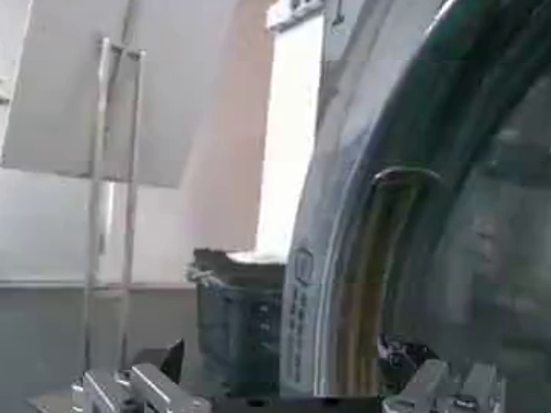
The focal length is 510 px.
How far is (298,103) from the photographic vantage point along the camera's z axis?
1823 mm

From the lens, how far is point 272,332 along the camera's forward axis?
1572 mm

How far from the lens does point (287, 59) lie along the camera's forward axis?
1.87m

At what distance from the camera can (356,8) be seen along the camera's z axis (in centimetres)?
36.0

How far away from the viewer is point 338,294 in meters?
0.30

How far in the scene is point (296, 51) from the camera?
1.82 metres

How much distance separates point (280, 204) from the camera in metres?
1.95

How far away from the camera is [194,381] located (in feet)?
4.92
